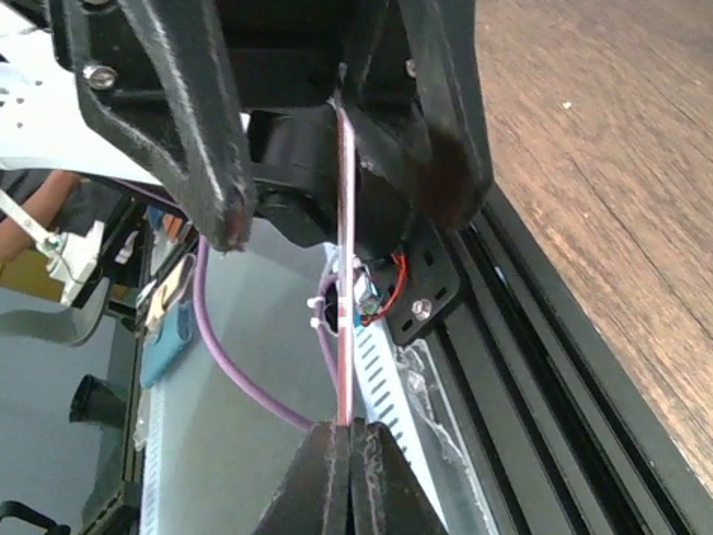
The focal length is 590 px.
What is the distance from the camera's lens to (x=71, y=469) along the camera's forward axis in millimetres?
2931

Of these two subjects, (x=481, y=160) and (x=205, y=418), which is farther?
(x=205, y=418)

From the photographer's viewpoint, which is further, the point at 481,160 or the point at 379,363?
the point at 379,363

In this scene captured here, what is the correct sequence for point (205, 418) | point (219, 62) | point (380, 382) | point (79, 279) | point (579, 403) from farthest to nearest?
point (79, 279) > point (205, 418) > point (380, 382) > point (579, 403) > point (219, 62)

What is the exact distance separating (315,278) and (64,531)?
6.901 ft

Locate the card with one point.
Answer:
[344,259]

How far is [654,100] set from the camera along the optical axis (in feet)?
1.103

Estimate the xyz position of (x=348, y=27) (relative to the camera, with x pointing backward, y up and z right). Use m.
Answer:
(-0.156, 0.065, -0.002)

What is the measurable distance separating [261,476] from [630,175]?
378 millimetres

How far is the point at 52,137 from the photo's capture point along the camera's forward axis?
0.400 meters

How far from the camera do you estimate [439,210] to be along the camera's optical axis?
119 millimetres

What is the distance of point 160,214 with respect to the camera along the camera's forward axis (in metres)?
1.029

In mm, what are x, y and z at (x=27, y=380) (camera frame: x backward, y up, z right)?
(-3065, -597, -1735)

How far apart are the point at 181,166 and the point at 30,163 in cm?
38.3

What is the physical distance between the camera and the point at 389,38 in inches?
5.68

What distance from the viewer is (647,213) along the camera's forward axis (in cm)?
31.5

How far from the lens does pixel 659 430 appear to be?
0.898ft

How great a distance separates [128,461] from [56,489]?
2.519m
